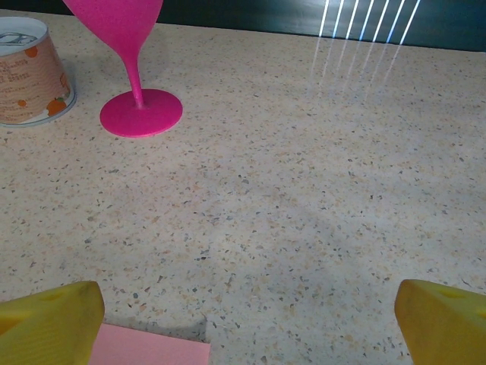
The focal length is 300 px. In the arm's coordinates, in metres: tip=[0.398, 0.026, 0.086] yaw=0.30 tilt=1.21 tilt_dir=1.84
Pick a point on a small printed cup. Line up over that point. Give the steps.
Small printed cup: at (30, 72)
Where the gripper would land: (239, 358)
Error right in the picture: about -0.169 m
Error up in the picture: about 0.187 m
Picture right, in the arm's axes = (cos(yaw), sin(yaw)) = (cos(0.30), sin(0.30)) = (0.955, 0.296)
Picture up, in the arm's axes = (-sin(yaw), cos(yaw)) = (-0.296, 0.955)
Move = error right * picture right + error up * picture up = -0.169 * (0.955, 0.296) + 0.187 * (-0.296, 0.955) = (-0.217, 0.129) m
Goal = tip + move = (0.398, 0.026) + (-0.217, 0.129) = (0.181, 0.155) m
Distance to move = sqrt((-0.217)^2 + 0.129^2) = 0.252 m
Lined up before the move (within 0.02 m)? 0.252 >= 0.02, so no
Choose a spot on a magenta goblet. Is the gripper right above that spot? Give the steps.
Magenta goblet: at (140, 114)
Where the gripper would land: (239, 358)
Error right in the picture: about -0.091 m
Error up in the picture: about 0.193 m
Picture right, in the arm's axes = (cos(yaw), sin(yaw)) = (cos(0.30), sin(0.30)) = (0.955, 0.296)
Picture up, in the arm's axes = (-sin(yaw), cos(yaw)) = (-0.296, 0.955)
Move = error right * picture right + error up * picture up = -0.091 * (0.955, 0.296) + 0.193 * (-0.296, 0.955) = (-0.144, 0.157) m
Goal = tip + move = (0.398, 0.026) + (-0.144, 0.157) = (0.254, 0.183) m
Distance to move = sqrt((-0.144)^2 + 0.157^2) = 0.213 m
Lined up (within 0.02 m)? 0.213 >= 0.02, so no
